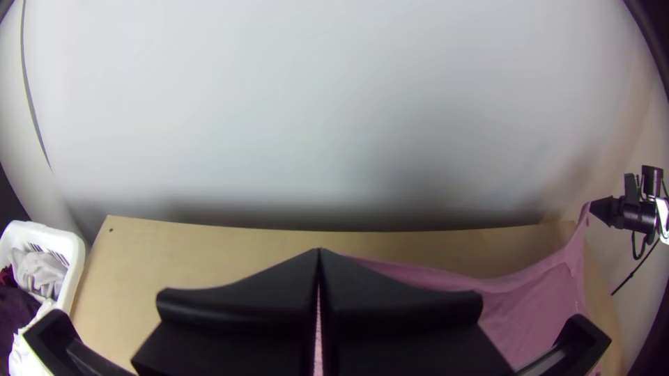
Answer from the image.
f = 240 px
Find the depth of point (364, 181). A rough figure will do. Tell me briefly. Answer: 388 millimeters, roughly.
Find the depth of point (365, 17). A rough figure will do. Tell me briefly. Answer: 225 millimeters, roughly.
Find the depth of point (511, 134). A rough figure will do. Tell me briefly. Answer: 341 millimeters, roughly.
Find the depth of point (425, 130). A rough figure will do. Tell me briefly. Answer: 333 millimeters, roughly.
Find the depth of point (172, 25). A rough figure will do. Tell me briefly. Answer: 206 millimeters, roughly.
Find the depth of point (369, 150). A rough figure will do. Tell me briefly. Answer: 351 millimeters, roughly.
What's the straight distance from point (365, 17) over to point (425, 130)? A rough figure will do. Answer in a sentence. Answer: My estimate is 190 millimeters.
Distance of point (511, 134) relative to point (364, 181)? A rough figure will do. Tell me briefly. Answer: ~315 millimeters
